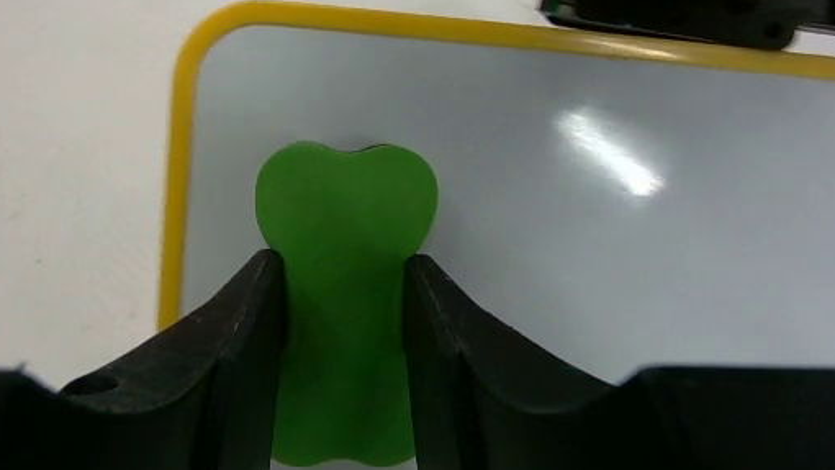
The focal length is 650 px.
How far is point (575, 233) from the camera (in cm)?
16.1
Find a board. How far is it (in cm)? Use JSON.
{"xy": [655, 202], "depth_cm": 16.0}
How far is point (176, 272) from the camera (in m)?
0.158
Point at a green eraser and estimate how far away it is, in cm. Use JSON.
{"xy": [346, 215], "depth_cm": 13.8}
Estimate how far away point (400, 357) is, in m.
0.141
